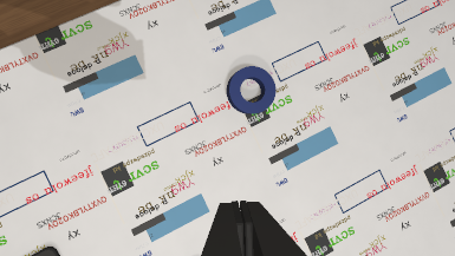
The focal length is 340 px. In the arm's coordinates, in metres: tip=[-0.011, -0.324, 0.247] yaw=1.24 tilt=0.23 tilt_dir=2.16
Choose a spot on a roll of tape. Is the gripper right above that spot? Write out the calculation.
Roll of tape: pixel (264, 85)
Where the gripper would land: (182, 151)
Error right in the image ≈ 0.105 m
Error up in the image ≈ 0.079 m
Image right, in the arm's axes = (cos(yaw), sin(yaw)) = (cos(1.24), sin(1.24)) = (0.325, 0.946)
Image up, in the arm's axes = (-sin(yaw), cos(yaw)) = (-0.946, 0.325)
Move = error right × image right + error up × image up = 0.105 × (0.325, 0.946) + 0.079 × (-0.946, 0.325) = (-0.041, 0.125) m
New position = tip + move = (-0.011, -0.324) + (-0.041, 0.125) = (-0.052, -0.199) m
Length of the move = √((-0.041)² + 0.125²) = 0.132 m
Lined up (within 0.02 m)? 0.132 ≥ 0.02, so no
